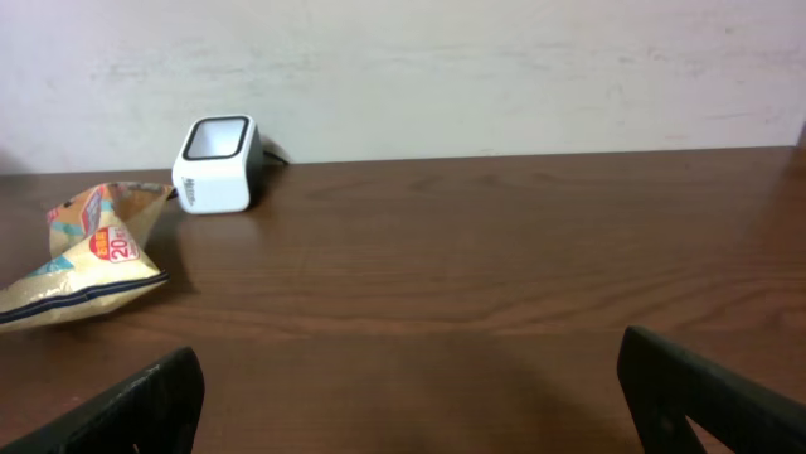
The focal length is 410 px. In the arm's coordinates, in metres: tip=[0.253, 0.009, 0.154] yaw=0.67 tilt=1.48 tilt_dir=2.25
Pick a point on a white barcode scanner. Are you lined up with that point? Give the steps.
White barcode scanner: pixel (217, 174)
Where the gripper would land, going straight down: below the image
Offset right in the image ~ -0.217 m
Offset up in the image ~ 0.370 m
Image right, in the arm's axes = (cos(yaw), sin(yaw)) = (cos(0.67), sin(0.67)) = (0.784, 0.621)
Image up, in the arm's axes = (-sin(yaw), cos(yaw)) = (-0.621, 0.784)
Move = offset right * image right + offset up * image up = -0.217 * (0.784, 0.621) + 0.370 * (-0.621, 0.784) = (-0.400, 0.155) m
New position = tip + move = (0.253, 0.009) + (-0.400, 0.155) = (-0.147, 0.164) m
Length of the move = sqrt((-0.400)**2 + 0.155**2) = 0.429 m
Lined up (within 0.02 m)? 0.429 >= 0.02, so no
